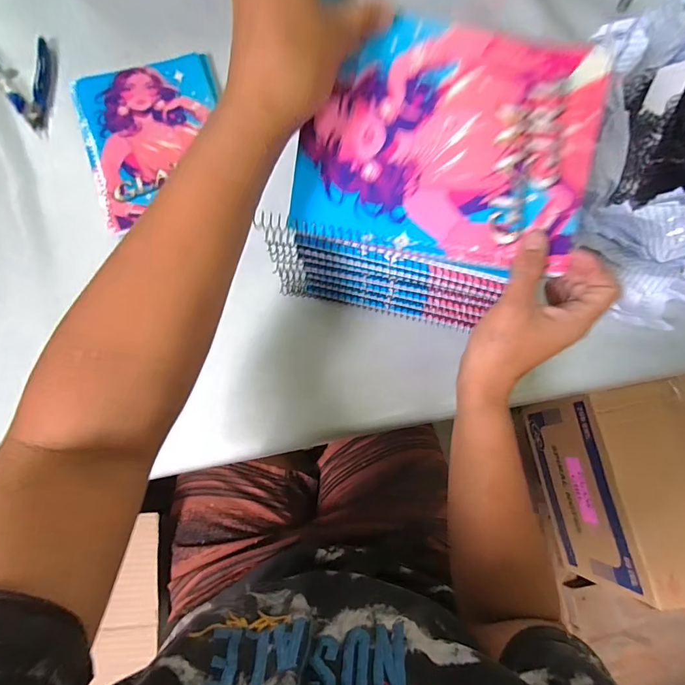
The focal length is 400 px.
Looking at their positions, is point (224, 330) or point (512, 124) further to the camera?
point (224, 330)

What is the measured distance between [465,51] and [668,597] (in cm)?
84.6

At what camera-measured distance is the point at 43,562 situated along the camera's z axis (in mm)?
174

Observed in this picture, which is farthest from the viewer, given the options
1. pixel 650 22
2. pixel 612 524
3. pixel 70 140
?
pixel 612 524

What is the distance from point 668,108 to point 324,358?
0.436 m

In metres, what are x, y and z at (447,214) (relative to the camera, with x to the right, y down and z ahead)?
(0.076, -0.089, 0.293)

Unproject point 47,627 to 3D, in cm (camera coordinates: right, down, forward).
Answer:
(-12.3, 12.0, 16.3)

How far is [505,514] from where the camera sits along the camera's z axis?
0.950 feet

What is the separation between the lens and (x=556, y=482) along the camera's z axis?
34.86 inches

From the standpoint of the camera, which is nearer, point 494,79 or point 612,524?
point 494,79

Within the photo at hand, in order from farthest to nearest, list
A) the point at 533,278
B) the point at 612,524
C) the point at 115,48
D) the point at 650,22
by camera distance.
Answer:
the point at 612,524 > the point at 115,48 > the point at 650,22 > the point at 533,278

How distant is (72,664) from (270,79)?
0.953 ft

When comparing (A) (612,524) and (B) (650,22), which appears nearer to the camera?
(B) (650,22)

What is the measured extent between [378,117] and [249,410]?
0.269 m

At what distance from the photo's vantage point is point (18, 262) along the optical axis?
44.9 centimetres

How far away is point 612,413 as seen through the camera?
72.7 centimetres

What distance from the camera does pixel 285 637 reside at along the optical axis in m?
0.225

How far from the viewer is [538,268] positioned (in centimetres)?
26.9

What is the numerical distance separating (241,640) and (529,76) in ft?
1.333

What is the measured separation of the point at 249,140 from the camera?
0.222m

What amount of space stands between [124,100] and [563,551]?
46.45 inches

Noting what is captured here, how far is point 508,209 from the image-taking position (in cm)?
28.7

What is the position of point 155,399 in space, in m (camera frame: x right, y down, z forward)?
(-0.105, 0.034, 0.230)
